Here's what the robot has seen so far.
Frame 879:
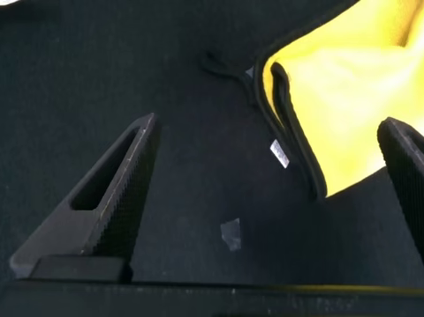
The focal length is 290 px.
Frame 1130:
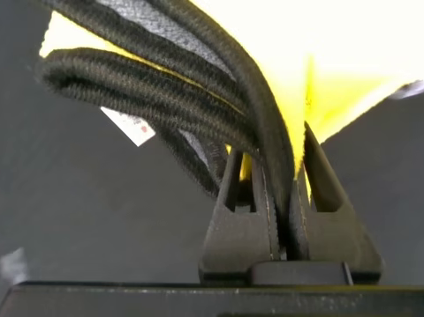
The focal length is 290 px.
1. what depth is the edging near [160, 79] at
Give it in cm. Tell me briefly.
Estimated at 9.3 cm.
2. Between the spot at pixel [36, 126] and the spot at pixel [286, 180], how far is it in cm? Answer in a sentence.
It comes to 21.2 cm.
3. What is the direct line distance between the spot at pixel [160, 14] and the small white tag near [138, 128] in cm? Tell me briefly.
About 14.3 cm apart.
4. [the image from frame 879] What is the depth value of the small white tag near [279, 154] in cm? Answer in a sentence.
That's 25.3 cm.
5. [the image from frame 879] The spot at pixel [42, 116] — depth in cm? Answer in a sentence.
I'd estimate 24.4 cm.
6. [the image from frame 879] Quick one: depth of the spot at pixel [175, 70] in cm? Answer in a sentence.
That's 25.2 cm.
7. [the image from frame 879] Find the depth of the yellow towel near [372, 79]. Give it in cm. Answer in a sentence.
The depth is 23.1 cm.
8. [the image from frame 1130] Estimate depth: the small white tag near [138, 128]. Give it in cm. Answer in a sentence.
That's 22.7 cm.
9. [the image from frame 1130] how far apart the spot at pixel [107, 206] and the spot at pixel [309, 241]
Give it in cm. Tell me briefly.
Around 19.6 cm, point to point.
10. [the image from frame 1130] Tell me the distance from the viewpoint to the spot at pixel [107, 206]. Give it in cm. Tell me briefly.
Around 23.3 cm.
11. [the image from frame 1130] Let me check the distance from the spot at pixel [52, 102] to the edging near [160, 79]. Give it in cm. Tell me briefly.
Roughly 16.7 cm in a straight line.
